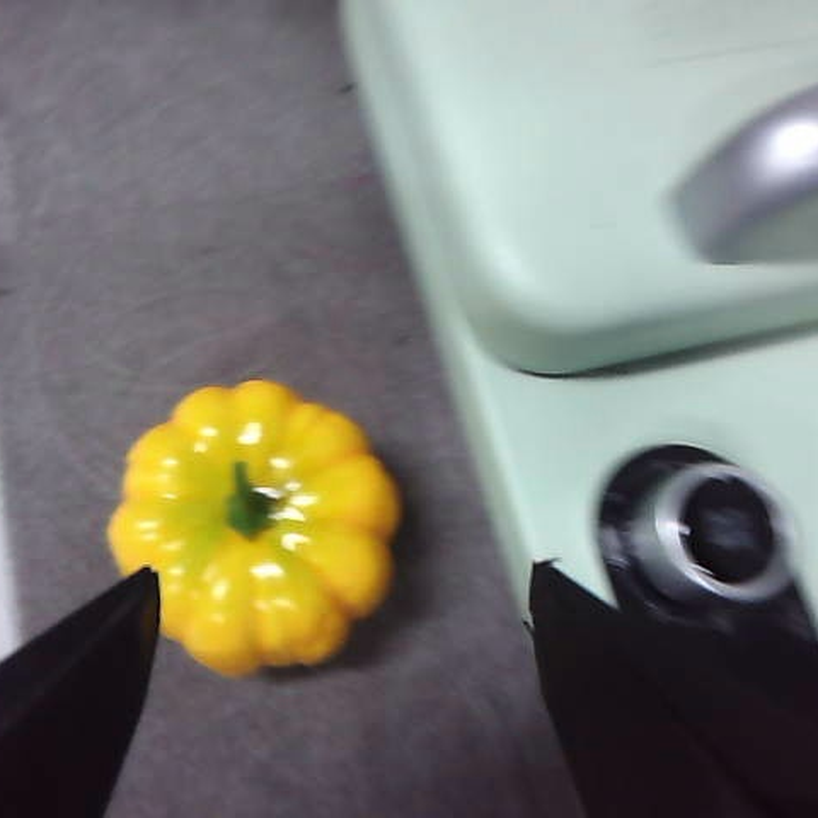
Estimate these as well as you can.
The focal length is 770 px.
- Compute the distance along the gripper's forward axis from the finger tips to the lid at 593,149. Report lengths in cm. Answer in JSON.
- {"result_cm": 10.8}
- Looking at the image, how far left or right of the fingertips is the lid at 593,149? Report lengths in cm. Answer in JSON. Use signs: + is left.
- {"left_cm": -6.4}
